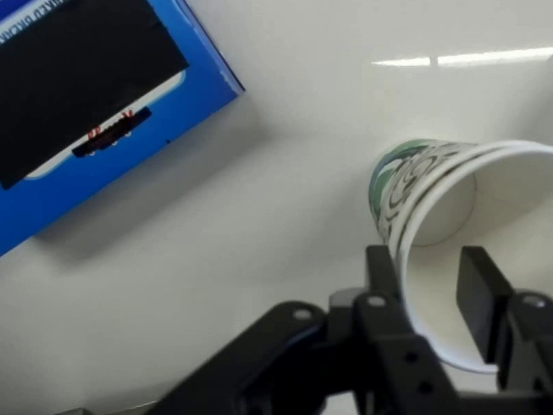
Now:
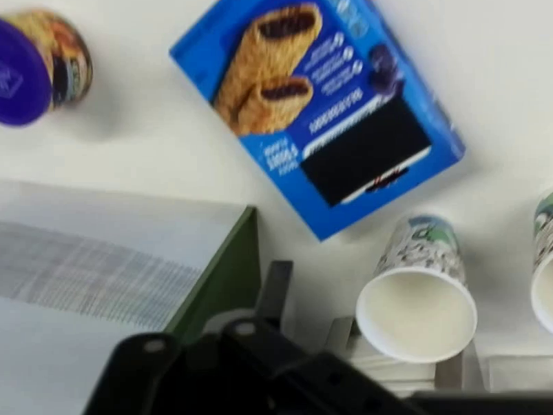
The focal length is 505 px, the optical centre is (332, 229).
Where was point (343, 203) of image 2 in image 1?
[31, 177]
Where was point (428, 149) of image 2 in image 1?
[183, 75]
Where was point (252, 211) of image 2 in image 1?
out of view
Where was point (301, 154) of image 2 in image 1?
out of view
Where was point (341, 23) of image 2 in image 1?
out of view
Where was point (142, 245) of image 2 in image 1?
out of view
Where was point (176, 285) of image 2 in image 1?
out of view
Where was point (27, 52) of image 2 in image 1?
out of view
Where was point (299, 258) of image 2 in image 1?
out of view
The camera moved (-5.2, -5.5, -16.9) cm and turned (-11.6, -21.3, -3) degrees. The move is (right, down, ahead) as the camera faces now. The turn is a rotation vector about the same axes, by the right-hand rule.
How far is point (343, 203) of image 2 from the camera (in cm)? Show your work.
Same point in image 1: (31, 177)
Lens distortion: small
Corrected for the turn = (31, 177) rotated by (11.6, 21.3, 3) degrees = (246, 73)
Shift in y = 73 - 203 = -130 px
Pixels from centre = 73 - 229 = -156 px
Depth = (focal length × move down - pixels from centre × move ahead) / shift = (505 × (-5.5) - (-156) × (-16.9)) / (-130) = (-2777.5 - 2636.4) / (-130) = -5413.9 / (-130) = 41.6 cm
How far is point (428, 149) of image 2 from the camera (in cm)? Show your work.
Same point in image 1: (183, 75)
Lens distortion: small
Corrected for the turn = (183, 75) rotated by (11.6, 21.3, 3) degrees = (383, -42)
Shift in y = -42 - 149 = -191 px
Pixels from centre = -42 - 229 = -271 px
Depth = (focal length × move down - pixels from centre × move ahead) / shift = (505 × (-5.5) - (-271) × (-16.9)) / (-191) = (-2777.5 - 4579.9) / (-191) = -7357.4 / (-191) = 38.5 cm
